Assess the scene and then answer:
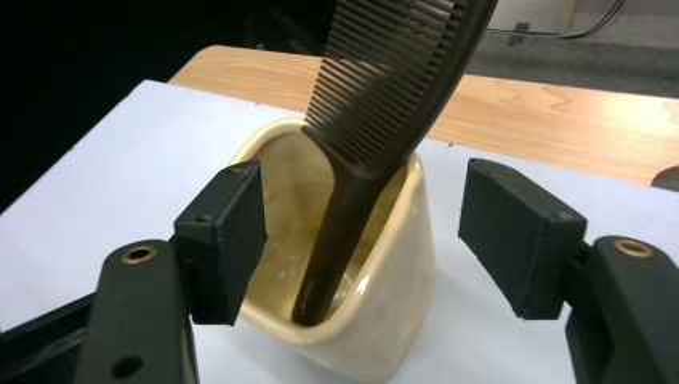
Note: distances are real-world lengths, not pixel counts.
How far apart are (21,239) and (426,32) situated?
1.379 ft

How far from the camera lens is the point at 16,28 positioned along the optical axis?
737mm

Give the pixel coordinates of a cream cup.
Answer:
(353, 264)

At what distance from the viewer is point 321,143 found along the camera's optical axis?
137 millimetres

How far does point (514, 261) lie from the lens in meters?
0.083

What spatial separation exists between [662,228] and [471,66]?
1.209 m

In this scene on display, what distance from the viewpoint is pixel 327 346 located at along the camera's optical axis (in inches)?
4.17

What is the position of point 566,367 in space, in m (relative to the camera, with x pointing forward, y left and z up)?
(0.169, -0.111, -0.086)

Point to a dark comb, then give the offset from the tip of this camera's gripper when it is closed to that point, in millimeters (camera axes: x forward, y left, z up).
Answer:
(377, 136), offset (-1, -3, 24)

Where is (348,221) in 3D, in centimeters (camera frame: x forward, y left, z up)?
(13.4, -0.4, -1.1)

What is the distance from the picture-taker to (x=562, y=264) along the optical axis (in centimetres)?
7.6

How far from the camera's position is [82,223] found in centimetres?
32.4

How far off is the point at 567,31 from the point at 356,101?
146.7 centimetres

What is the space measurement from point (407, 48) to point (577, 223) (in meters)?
0.060

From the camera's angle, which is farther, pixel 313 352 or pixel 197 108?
pixel 197 108

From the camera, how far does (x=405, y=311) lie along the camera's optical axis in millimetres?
150

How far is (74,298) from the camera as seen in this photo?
0.275 m

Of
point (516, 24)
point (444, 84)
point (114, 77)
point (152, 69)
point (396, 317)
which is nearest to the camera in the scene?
point (444, 84)

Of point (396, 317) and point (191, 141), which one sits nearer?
point (396, 317)
